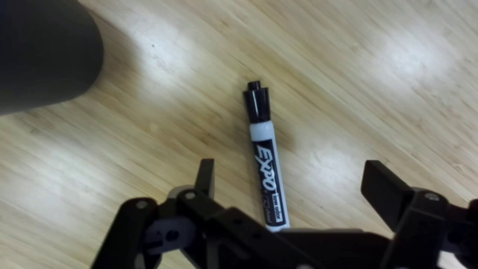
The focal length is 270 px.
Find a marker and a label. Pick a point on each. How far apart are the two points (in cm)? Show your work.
Marker: at (256, 94), depth ≈ 17.9 cm
Label: at (273, 206), depth ≈ 18.9 cm
Gap across the image ≈ 7.7 cm
Depth gap = 18.9 - 17.9 = 1.0 cm
Straight-line distance = √(gap across the image² + depth gap²) = √(7.7² + 1.0²) = 7.8 cm
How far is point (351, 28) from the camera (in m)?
0.20
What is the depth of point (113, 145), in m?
0.19
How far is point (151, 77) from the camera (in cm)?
18.7
